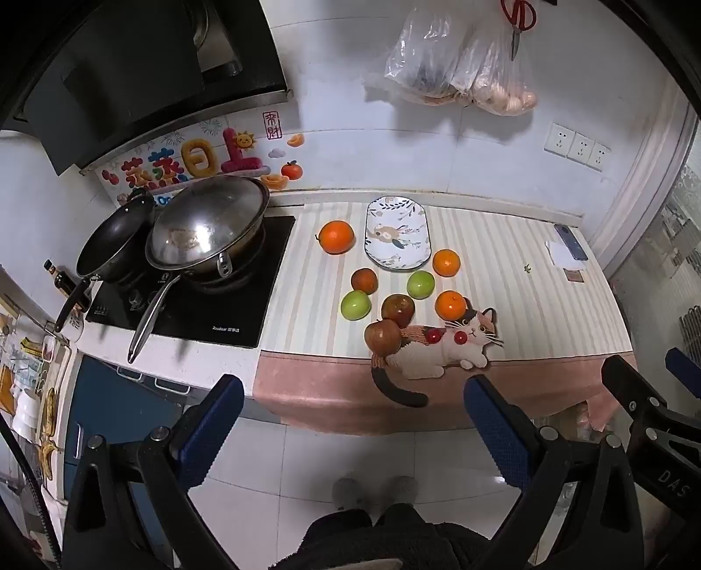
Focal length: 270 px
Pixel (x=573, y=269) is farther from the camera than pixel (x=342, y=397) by 14.9 cm.
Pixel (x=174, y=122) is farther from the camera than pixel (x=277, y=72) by 6.0 cm.
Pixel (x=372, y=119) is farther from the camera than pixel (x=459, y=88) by 16.5 cm.
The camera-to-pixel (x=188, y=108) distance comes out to 42.2 cm.
